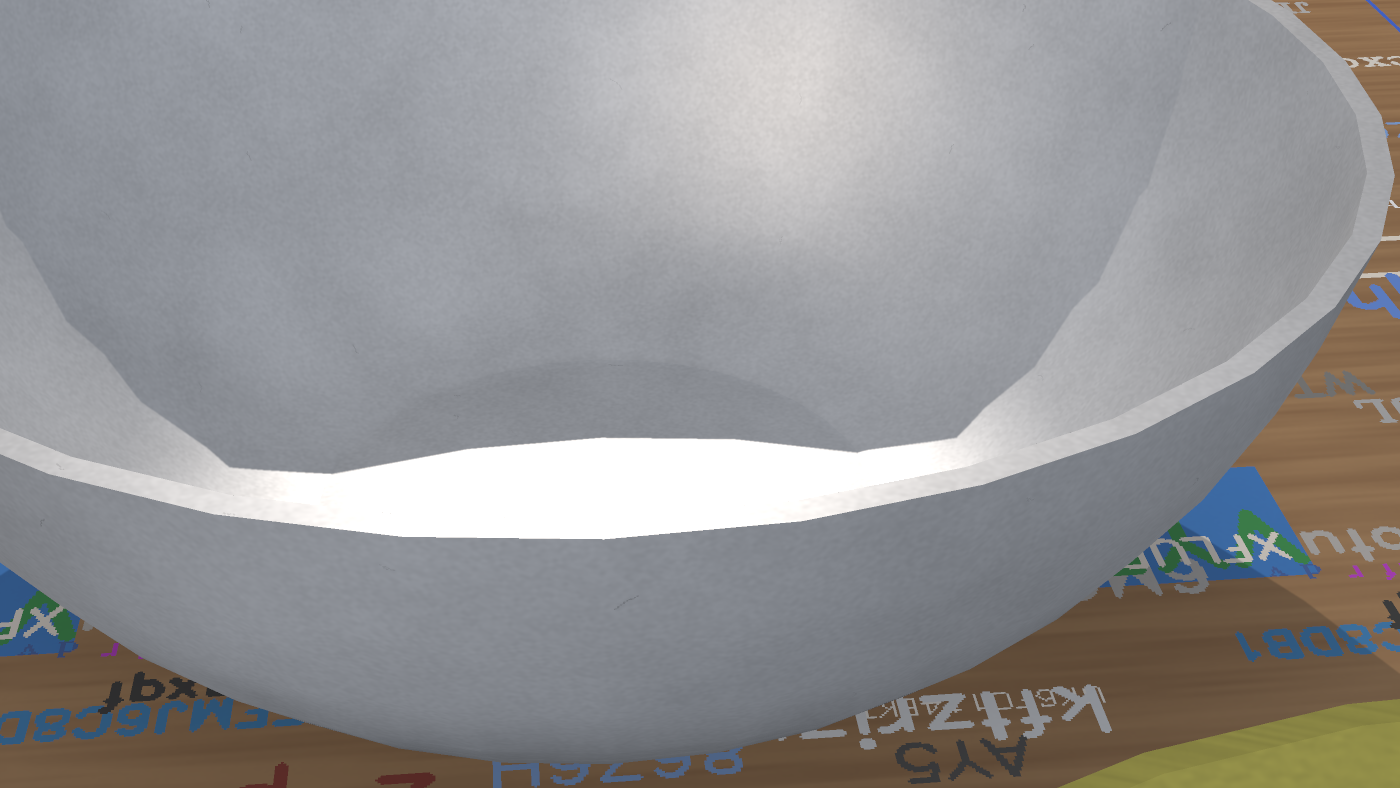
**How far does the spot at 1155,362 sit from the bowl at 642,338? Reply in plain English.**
Around 3 in.

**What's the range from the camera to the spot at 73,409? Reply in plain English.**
11 in or so.

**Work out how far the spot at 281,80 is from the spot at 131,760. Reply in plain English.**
5 in

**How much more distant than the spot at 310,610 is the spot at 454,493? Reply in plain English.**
The gap is 4 in.

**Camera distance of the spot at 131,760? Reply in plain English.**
10 in.

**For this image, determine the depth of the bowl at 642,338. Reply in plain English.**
13 in from the camera.

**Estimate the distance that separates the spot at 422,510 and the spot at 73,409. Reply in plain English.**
Close to 2 in.

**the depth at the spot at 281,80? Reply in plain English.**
Somewhere near 13 in.

